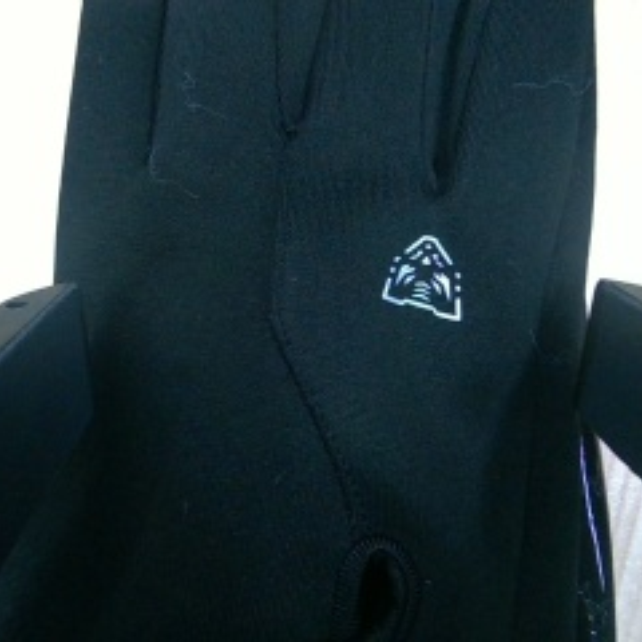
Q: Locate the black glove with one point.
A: (x=319, y=333)
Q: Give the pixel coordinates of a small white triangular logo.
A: (x=423, y=279)
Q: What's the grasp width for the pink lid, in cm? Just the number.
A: no pink lid in view
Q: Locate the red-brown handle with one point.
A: not visible
